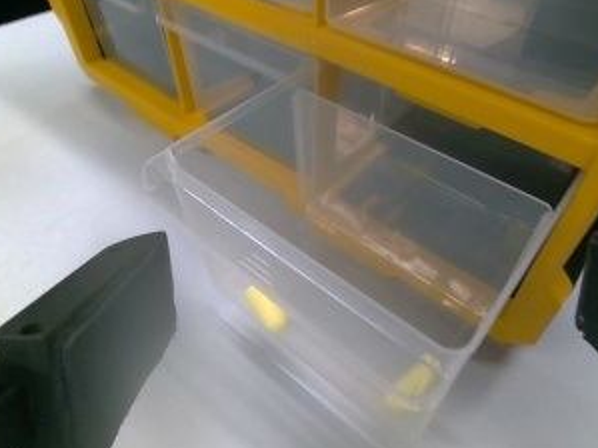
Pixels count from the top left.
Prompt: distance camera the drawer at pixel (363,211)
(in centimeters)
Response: About 22.3 centimeters.

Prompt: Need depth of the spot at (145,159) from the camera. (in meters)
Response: About 0.315 meters from the camera.

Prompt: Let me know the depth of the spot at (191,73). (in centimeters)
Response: 28.4 centimeters or so.

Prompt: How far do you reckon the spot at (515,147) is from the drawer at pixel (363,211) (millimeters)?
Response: Approximately 84 millimeters.

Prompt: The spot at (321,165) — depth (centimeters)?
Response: I'd say 21.2 centimeters.

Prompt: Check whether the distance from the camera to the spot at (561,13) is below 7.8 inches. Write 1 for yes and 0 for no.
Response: 1

